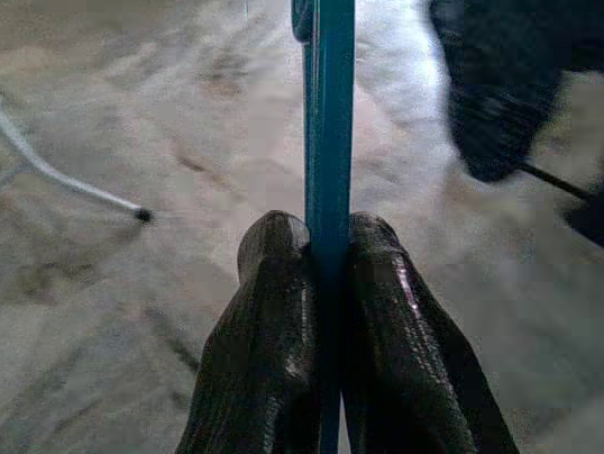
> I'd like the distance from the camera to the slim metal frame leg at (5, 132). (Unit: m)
0.755 m
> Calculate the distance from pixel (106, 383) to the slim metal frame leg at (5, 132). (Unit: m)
0.460 m
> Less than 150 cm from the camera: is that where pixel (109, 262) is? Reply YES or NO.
YES
